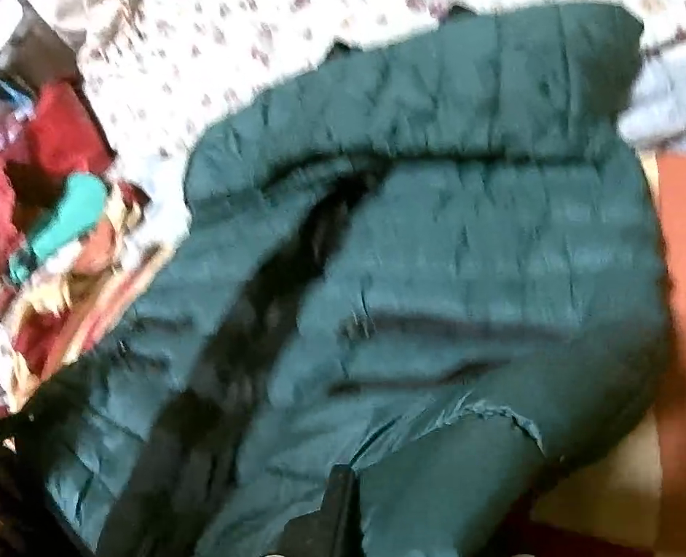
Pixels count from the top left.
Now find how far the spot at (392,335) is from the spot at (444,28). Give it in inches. Approx. 11.4 in
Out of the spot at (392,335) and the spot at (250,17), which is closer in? The spot at (392,335)
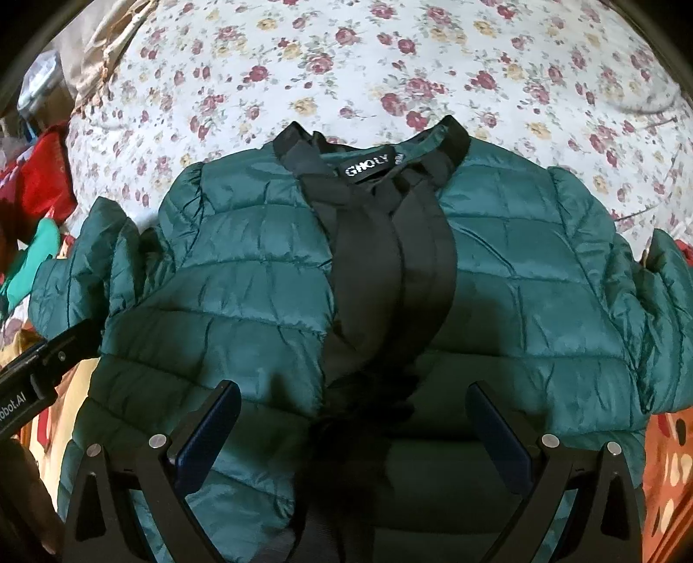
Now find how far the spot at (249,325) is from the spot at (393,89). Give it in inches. Approx. 10.2 in
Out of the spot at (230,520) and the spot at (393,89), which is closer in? The spot at (230,520)
